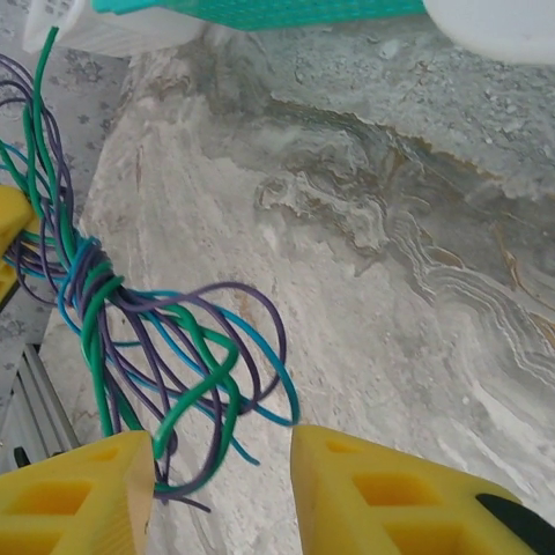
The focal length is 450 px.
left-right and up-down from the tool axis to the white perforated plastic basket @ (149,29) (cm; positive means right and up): [-5.2, 9.8]
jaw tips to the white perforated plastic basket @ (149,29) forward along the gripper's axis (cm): 32.7
